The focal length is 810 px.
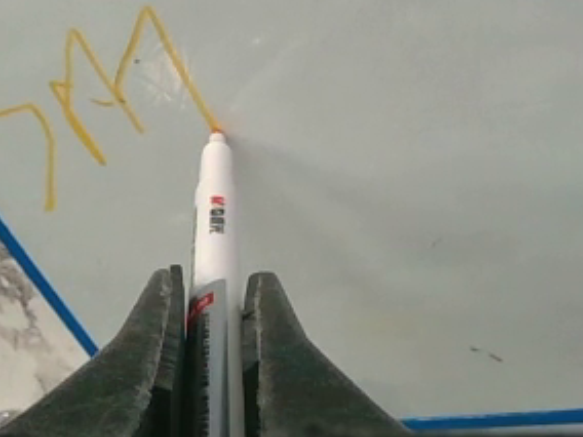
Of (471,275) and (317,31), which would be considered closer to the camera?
(317,31)

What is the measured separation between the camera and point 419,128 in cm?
20.3

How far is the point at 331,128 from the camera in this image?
209 mm

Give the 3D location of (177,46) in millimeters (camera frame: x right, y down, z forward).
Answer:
(-29, -44, 204)

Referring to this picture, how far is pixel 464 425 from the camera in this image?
0.256 metres

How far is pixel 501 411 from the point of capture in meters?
0.246

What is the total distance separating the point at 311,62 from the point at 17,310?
290 millimetres

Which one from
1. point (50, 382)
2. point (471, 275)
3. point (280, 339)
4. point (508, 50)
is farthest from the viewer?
point (50, 382)

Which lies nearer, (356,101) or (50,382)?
(356,101)

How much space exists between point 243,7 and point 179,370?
113 millimetres

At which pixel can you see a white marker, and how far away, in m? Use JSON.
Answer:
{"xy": [210, 228], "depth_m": 0.167}

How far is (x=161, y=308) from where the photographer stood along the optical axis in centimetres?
12.5

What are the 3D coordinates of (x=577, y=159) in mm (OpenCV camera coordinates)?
(70, -15, 199)

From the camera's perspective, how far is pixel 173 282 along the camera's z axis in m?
0.142

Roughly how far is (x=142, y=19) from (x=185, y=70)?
1.7 cm

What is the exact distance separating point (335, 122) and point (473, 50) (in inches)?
1.57

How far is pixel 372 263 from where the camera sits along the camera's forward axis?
0.770 feet

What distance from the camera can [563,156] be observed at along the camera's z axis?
199mm
